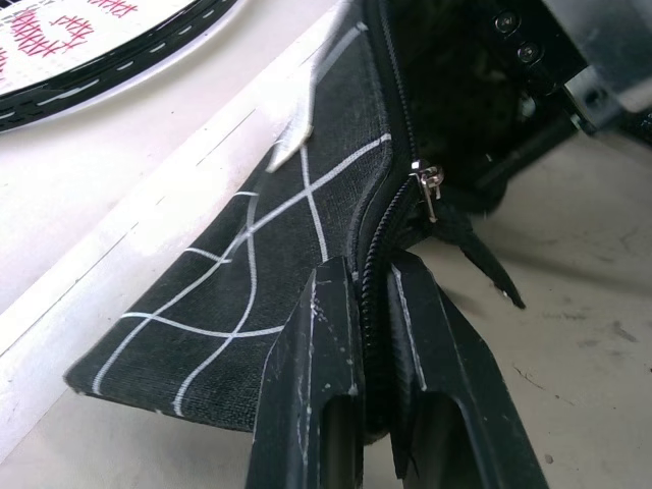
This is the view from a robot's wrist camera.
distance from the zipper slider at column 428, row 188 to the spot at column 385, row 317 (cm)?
As the crow flies, the zipper slider at column 428, row 188 to the spot at column 385, row 317 is 3.6 cm.
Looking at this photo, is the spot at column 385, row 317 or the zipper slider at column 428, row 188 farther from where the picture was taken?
Between the spot at column 385, row 317 and the zipper slider at column 428, row 188, the one lying at greater depth is the zipper slider at column 428, row 188.
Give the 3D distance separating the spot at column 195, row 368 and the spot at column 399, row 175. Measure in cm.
The real-world distance between the spot at column 195, row 368 and the spot at column 399, row 175 is approximately 8.7 cm.
